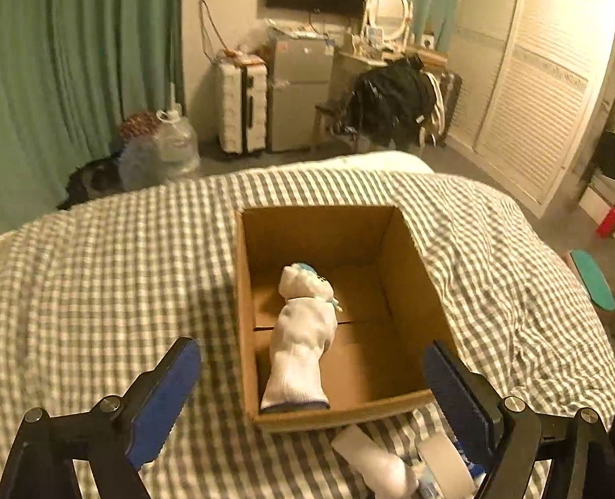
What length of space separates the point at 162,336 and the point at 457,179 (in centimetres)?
67.7

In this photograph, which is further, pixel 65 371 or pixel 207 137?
pixel 207 137

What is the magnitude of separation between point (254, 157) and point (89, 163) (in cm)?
126.2

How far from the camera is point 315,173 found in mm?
550

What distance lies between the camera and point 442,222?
0.51 metres

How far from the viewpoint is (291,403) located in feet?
0.73

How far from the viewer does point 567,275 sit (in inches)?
17.63

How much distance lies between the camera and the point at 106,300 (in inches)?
13.20

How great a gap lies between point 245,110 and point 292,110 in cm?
32.0

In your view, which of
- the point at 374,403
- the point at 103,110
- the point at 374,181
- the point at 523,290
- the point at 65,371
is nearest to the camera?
the point at 374,403

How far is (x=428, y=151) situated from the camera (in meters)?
2.31

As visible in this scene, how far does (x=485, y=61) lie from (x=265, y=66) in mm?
1807

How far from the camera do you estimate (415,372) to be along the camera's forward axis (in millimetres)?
307

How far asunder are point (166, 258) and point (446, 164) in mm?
2318

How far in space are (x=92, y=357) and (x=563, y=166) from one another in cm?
252.5

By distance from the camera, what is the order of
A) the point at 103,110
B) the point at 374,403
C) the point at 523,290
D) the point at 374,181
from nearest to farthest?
the point at 374,403 < the point at 523,290 < the point at 374,181 < the point at 103,110

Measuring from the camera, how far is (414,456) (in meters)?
0.26

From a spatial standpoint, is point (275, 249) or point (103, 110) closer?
point (275, 249)

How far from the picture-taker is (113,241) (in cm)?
39.2

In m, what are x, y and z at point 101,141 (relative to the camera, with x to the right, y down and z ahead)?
(-1.505, -0.802, 1.738)

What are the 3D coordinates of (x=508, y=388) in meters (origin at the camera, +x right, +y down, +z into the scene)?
(0.282, 0.193, 0.323)

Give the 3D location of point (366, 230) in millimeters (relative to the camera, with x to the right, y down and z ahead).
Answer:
(73, -23, 367)

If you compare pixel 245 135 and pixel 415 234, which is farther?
pixel 245 135
